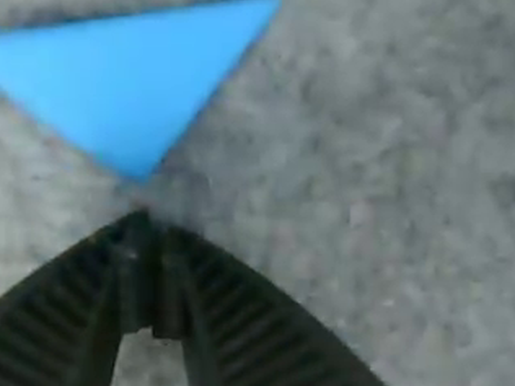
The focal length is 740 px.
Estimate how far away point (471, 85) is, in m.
0.12
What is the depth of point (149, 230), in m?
0.12
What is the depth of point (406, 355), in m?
0.13
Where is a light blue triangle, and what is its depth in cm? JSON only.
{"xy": [121, 72], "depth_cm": 10.5}
